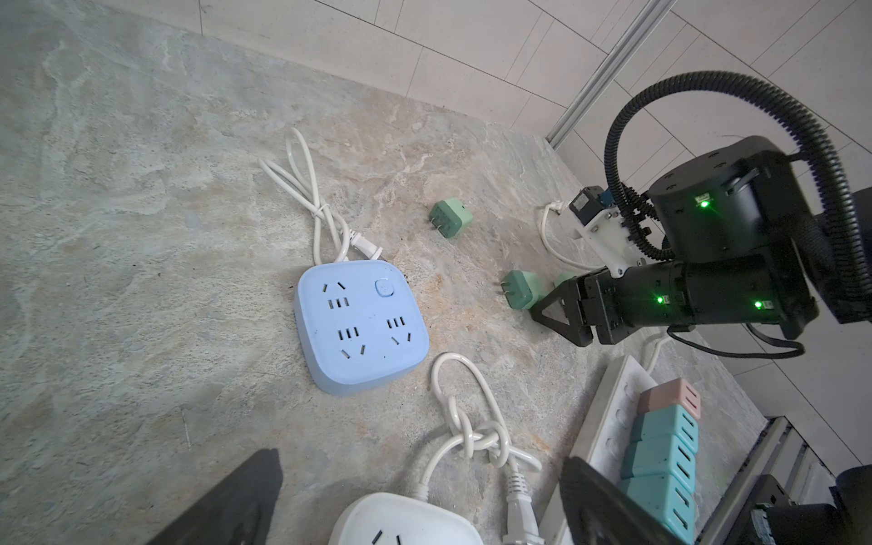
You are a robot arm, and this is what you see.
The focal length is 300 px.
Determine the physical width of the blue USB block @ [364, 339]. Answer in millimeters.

Roughly 98 mm.

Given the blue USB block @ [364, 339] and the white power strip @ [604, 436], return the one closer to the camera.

The blue USB block.

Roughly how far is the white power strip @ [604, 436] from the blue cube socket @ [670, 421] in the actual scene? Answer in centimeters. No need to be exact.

Roughly 6 cm.

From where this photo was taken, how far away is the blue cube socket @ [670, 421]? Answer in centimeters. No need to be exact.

Roughly 28 cm.

